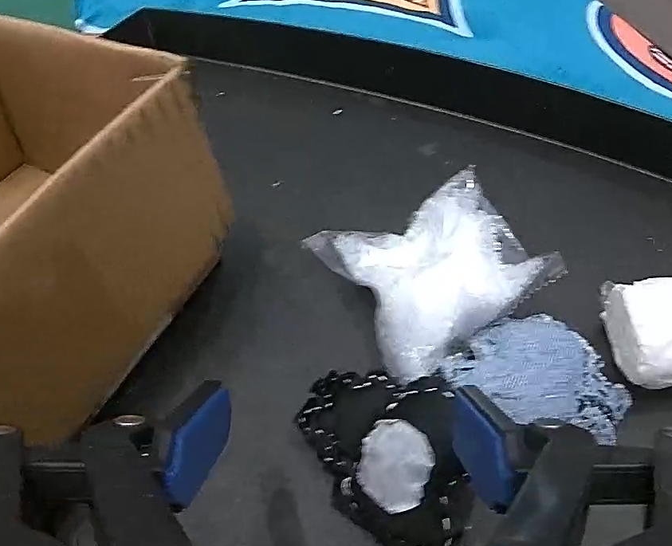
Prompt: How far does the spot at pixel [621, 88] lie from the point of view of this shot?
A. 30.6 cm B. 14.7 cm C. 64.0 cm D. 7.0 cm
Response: A

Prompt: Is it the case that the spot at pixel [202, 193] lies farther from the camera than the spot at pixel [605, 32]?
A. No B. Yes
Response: A

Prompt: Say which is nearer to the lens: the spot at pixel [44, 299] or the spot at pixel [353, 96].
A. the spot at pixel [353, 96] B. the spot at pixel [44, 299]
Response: B

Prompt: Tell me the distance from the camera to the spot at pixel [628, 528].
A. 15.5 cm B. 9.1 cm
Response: A

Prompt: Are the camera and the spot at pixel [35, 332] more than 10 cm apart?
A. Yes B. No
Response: A

